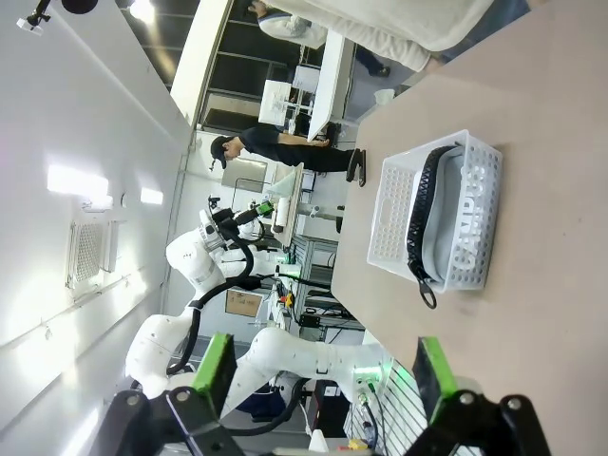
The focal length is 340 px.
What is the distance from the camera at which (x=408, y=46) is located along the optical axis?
0.67 m

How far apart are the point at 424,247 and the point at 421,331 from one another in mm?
205

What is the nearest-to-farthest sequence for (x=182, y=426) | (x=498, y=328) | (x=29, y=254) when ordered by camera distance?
(x=182, y=426) < (x=498, y=328) < (x=29, y=254)

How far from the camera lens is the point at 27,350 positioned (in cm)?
168.7

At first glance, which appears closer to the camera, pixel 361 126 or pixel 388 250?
pixel 388 250

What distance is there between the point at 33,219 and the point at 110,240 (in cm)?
133.4

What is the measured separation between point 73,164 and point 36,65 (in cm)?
89.6

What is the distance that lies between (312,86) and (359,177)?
494.2 centimetres

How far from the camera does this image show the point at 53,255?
2008 millimetres

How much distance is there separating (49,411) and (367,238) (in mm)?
2838

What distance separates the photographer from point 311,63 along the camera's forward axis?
5.67 meters

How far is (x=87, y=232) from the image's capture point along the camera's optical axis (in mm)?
2525

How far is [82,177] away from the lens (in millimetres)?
2235

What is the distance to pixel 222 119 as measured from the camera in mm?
5616

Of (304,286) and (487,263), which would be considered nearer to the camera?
(487,263)

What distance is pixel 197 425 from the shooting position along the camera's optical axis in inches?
3.29

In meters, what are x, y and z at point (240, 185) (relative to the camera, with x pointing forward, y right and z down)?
(5.431, -1.027, -0.806)

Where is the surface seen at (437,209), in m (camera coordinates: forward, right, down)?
(0.440, 0.180, -0.035)

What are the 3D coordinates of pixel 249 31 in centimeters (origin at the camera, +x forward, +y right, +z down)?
(533.9, -98.5, -364.4)

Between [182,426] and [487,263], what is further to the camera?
[487,263]

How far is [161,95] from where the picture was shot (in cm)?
352.7

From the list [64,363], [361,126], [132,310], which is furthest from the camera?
[132,310]

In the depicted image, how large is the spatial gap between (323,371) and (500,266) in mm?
657
